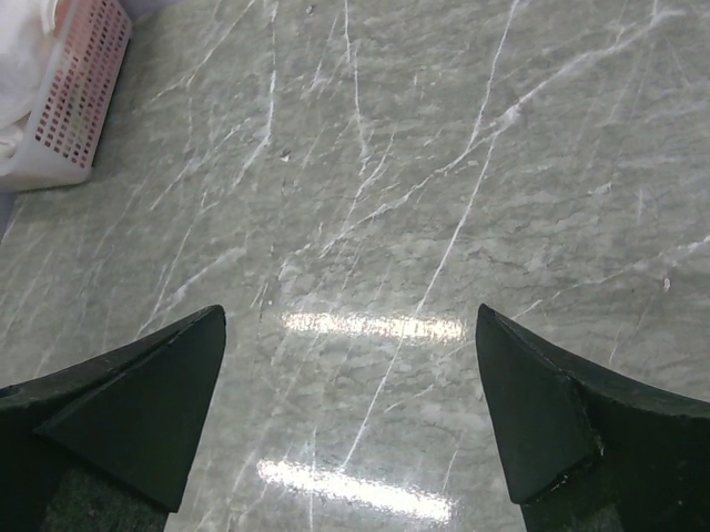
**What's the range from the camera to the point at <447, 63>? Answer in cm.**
Close to 42.4 cm.

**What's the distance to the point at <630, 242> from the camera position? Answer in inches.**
I'd say 12.5 in.

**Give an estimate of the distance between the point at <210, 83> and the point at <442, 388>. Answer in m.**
Just about 0.474 m.

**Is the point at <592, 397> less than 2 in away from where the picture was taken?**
No.

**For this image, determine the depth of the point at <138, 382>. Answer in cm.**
I'd say 9.3 cm.

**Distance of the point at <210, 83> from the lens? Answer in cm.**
I'd say 56.0 cm.

